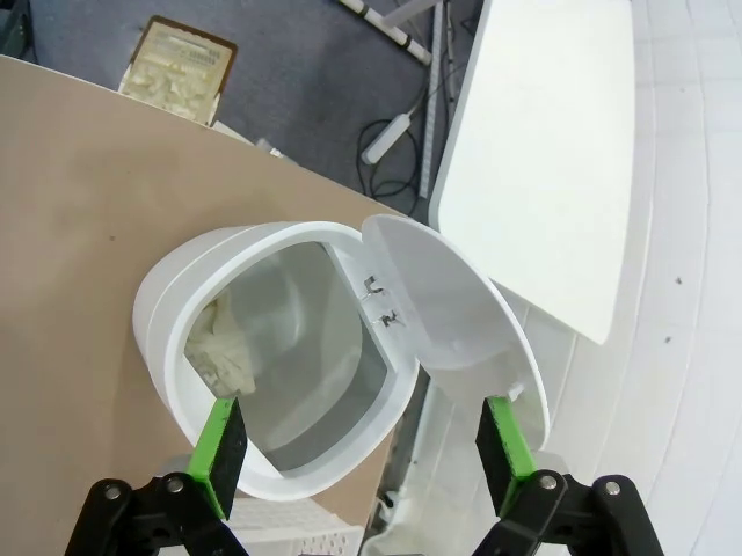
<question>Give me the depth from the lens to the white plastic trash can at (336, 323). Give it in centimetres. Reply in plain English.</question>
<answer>Around 29.4 centimeters.</answer>
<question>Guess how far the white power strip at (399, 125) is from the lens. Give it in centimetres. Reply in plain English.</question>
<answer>About 147.7 centimeters from the camera.</answer>
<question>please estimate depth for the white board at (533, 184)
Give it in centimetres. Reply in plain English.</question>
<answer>That's 55.4 centimeters.</answer>
